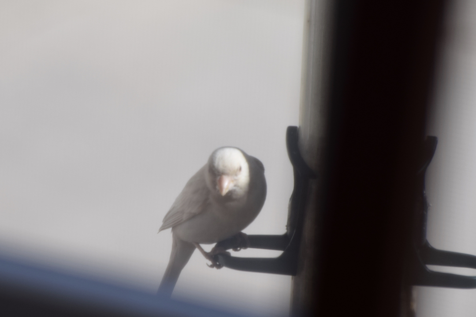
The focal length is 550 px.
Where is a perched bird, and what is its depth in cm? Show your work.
Location: (213, 208)
Edge pixels: (158, 292), (251, 156)
Size in pixels = √((251 − 158)² + (292 − 156)²) = 165 px
Physical size ≈ 13.9 cm
Distance from the camera = focal length × physical size ÷ size in pixels = 550 × 13.9 ÷ 165 = 46.3 cm
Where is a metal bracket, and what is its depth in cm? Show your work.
Location: (292, 225)
Edge pixels: (259, 271), (296, 127)
Size in pixels = √((296 − 259)² + (271 − 127)²) = 149 px
Physical size ≈ 10.0 cm
Distance from the camera = focal length × physical size ÷ size in pixels = 550 × 10.0 ÷ 149 = 36.9 cm
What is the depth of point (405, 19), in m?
0.320
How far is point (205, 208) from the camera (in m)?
0.479
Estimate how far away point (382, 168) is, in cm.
32.8
